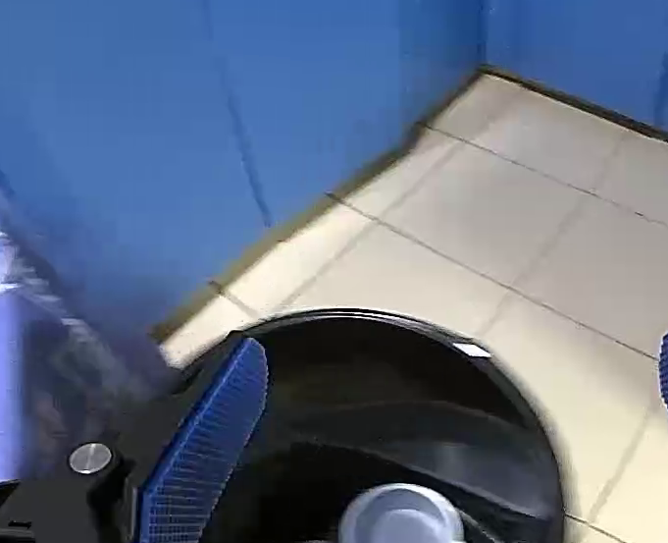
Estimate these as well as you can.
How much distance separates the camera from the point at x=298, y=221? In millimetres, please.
1125 millimetres
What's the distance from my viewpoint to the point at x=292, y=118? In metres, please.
0.986 metres
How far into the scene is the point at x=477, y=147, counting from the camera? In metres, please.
1.236 metres
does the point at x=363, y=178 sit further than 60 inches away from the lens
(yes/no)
No
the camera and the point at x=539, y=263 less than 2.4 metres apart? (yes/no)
Yes
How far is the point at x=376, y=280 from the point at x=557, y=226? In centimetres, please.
35.0 centimetres
